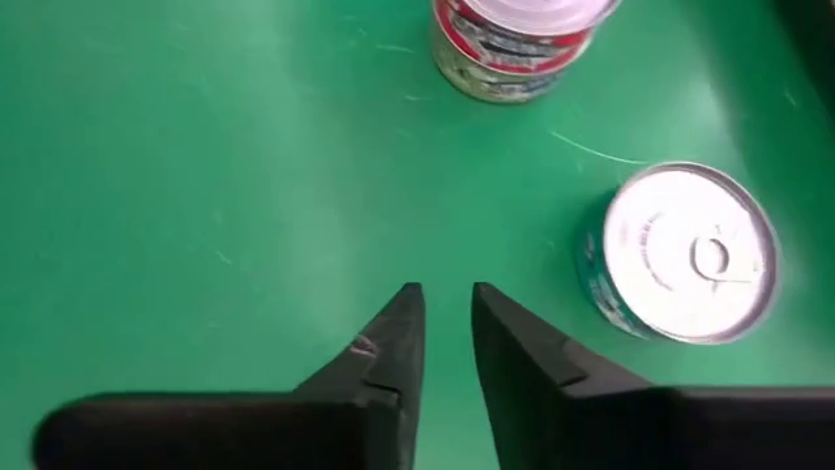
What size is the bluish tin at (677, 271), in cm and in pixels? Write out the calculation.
Physical span ≈ 8.5 cm
Opposite edges: (669, 338), (692, 163)
Span in pixels = √((692 - 669)² + (338 - 163)²) = 177 px
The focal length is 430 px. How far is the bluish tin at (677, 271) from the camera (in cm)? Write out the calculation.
Depth = focal length · physical span / span in pixels = 430 · 8.5 / 177 = 20.6 cm
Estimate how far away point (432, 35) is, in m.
0.233
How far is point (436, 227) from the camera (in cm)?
22.1
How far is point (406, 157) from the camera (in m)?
0.227
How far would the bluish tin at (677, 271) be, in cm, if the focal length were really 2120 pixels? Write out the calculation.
Depth = focal length · physical span / span in pixels = 2120 · 8.5 / 177 = 101.8 cm
